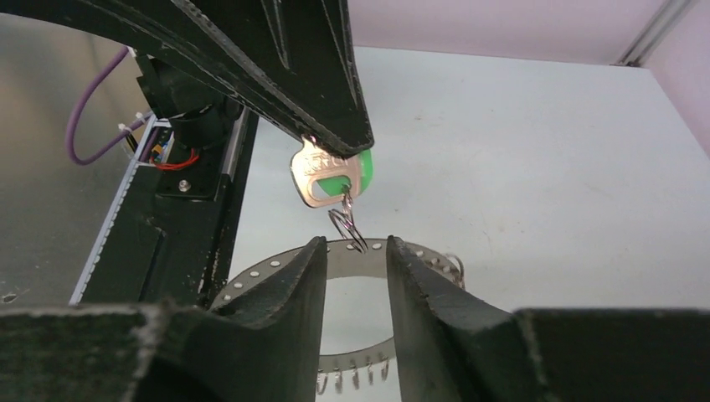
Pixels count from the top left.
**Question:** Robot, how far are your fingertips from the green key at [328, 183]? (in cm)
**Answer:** 3.8 cm.

